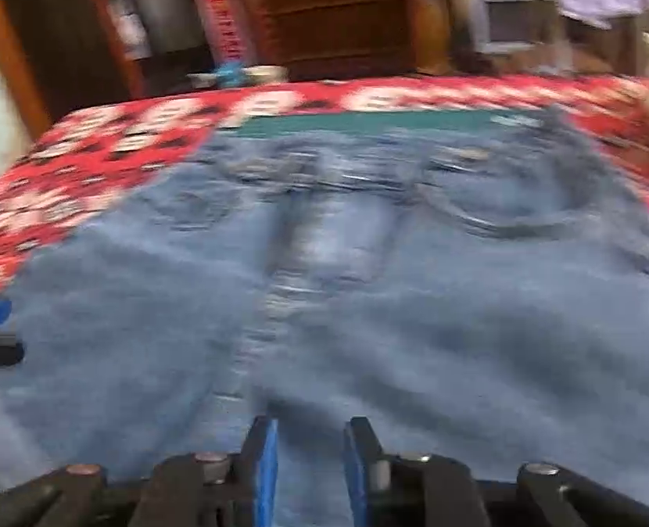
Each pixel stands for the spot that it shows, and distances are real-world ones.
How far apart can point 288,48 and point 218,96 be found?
145.1 cm

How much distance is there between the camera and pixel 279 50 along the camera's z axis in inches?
80.42

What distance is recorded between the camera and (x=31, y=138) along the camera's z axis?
1.68 meters

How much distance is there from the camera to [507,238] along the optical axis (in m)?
0.35

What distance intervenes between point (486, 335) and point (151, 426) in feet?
0.61

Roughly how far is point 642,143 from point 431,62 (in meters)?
1.48

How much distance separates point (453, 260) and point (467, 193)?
71mm

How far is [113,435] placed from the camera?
0.29 metres

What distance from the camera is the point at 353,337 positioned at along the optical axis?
0.31 metres

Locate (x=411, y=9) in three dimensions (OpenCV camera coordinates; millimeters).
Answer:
(279, -812, 1717)

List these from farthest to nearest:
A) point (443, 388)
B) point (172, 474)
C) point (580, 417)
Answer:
point (443, 388) > point (580, 417) > point (172, 474)

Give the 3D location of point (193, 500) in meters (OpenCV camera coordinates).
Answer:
(-0.019, 0.035, 0.079)

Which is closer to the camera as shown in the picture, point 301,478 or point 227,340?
point 301,478

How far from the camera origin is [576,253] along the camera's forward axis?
1.085 feet

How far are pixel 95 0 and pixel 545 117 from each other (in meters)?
2.07

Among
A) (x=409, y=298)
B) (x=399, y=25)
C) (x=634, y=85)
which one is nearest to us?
(x=409, y=298)

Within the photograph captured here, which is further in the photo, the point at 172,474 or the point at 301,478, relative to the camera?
the point at 301,478

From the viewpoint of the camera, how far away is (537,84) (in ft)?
1.80

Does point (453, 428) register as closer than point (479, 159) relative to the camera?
Yes

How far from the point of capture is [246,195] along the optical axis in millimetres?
452

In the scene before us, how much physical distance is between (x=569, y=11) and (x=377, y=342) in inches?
40.31

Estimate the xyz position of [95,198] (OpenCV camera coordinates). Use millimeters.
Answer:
(-227, -66, 546)

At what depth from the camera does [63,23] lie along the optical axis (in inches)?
83.10
